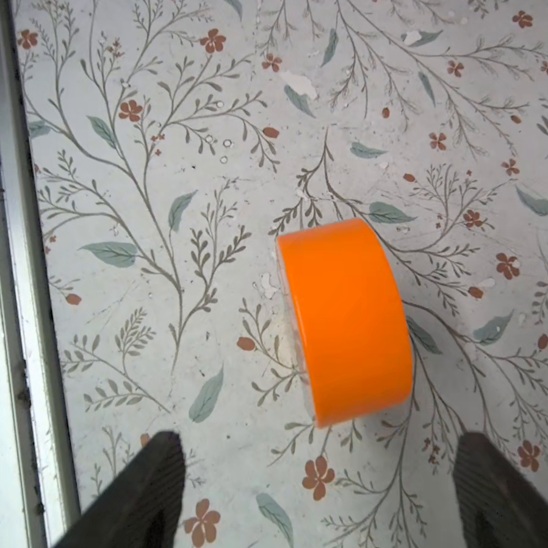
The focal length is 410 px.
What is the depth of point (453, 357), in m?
0.251
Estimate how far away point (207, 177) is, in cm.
27.2
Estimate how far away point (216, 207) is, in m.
0.267
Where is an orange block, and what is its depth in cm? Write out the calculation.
Pixel: (337, 271)
Endpoints: (296, 332), (402, 308)
Span in the image = sqrt((402 - 296)^2 + (332 - 308)^2) = 109 px
True span: about 3.3 cm
Depth = focal length * true span / span in the image = 410 * 3.3 / 109 = 12.4 cm
